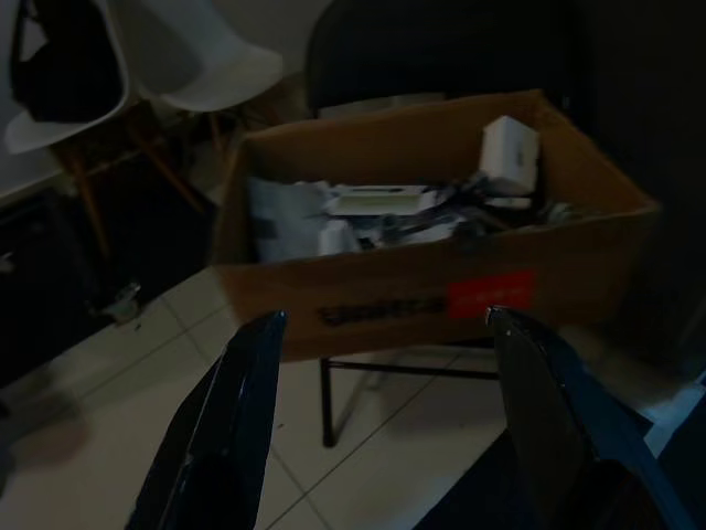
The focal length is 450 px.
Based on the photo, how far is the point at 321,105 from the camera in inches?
29.43

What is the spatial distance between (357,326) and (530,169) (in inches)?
13.67

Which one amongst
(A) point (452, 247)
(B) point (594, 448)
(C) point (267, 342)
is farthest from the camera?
(A) point (452, 247)

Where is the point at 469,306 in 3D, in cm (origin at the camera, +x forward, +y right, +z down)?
(51.4, 13.2, 5.4)

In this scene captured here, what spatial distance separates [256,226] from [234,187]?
0.196 ft

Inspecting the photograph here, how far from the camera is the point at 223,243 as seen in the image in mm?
513

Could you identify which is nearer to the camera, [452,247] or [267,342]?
[267,342]

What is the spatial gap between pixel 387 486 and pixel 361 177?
22.14 inches

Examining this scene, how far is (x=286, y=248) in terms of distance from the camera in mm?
603

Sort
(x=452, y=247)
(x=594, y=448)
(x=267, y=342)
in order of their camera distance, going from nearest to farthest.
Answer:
(x=594, y=448)
(x=267, y=342)
(x=452, y=247)

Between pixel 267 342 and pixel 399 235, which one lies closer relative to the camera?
pixel 267 342

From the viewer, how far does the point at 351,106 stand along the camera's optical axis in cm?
74.6

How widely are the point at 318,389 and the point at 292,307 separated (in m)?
0.555

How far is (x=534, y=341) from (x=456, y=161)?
660mm

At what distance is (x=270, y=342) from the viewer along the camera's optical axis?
0.096 meters

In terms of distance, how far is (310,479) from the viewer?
2.821ft

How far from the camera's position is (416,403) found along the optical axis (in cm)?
93.7

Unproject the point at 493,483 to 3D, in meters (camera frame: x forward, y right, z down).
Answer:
(0.808, 0.252, 0.403)

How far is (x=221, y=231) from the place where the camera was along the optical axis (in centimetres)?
52.0

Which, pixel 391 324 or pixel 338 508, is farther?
pixel 338 508

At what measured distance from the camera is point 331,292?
48.4 centimetres

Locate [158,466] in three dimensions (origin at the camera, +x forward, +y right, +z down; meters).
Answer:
(0.068, -0.029, 0.031)

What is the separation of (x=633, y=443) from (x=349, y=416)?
0.924 meters
